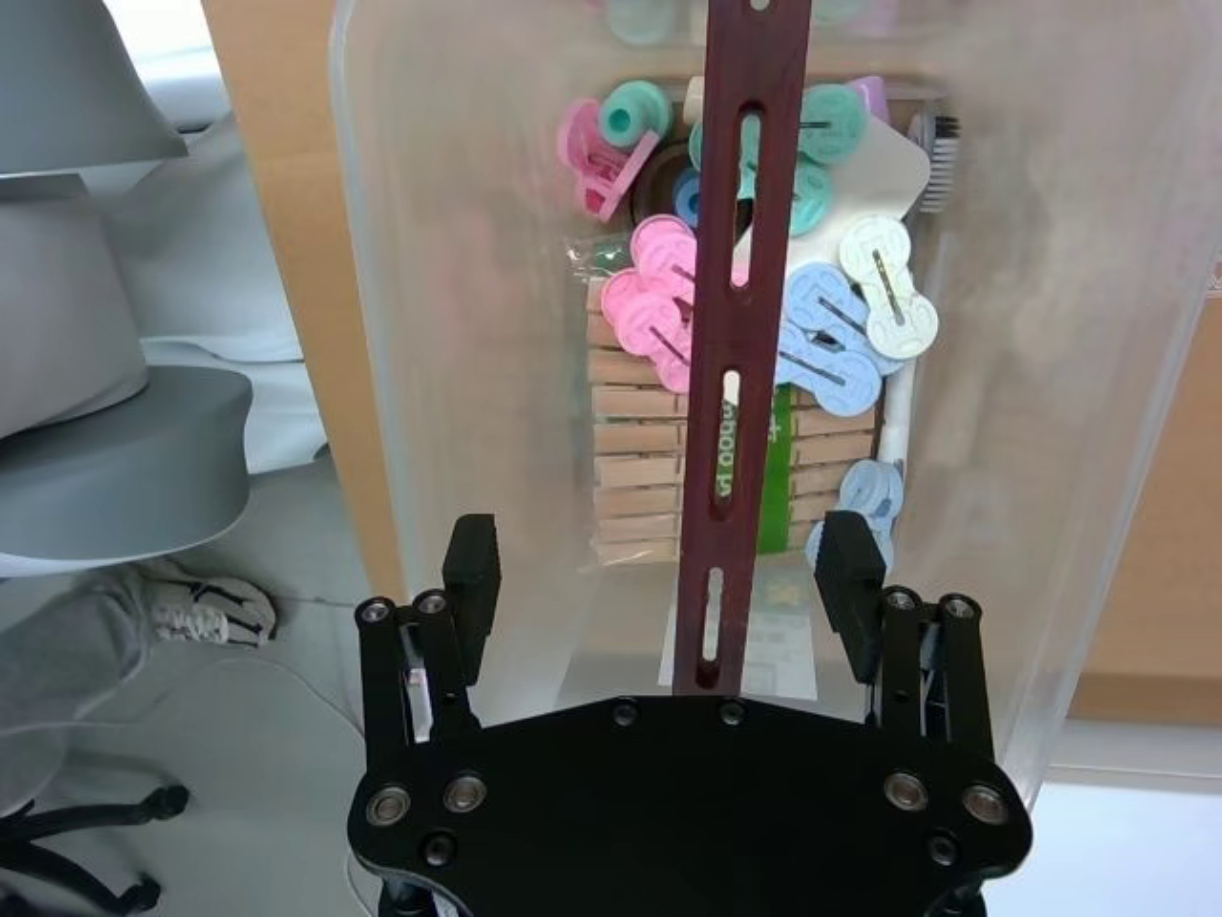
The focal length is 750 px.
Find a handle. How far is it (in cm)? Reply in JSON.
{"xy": [730, 344], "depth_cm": 15.1}
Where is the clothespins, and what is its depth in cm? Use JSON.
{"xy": [659, 295], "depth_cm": 26.0}
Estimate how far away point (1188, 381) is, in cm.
30.1
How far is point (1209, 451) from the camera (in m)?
0.311
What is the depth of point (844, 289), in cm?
26.6
